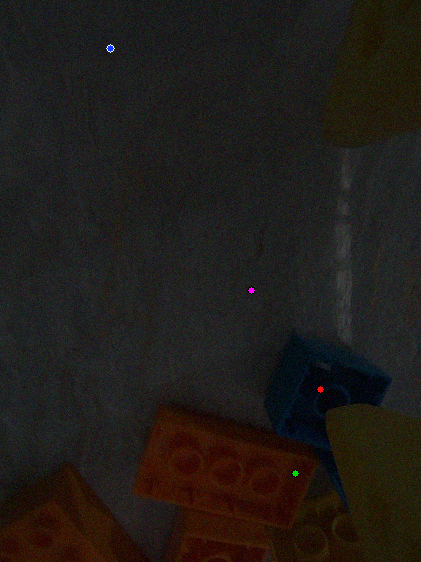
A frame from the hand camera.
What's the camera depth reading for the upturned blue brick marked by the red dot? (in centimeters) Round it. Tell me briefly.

The upturned blue brick marked by the red dot sits about 12 cm away.

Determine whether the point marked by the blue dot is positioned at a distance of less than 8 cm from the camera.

no

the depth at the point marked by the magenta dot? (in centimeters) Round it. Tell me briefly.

Estimated at 13 cm.

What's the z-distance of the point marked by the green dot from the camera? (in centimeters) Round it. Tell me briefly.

About 13 cm.

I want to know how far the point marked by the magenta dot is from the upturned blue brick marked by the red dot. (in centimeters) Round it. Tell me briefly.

~4 cm

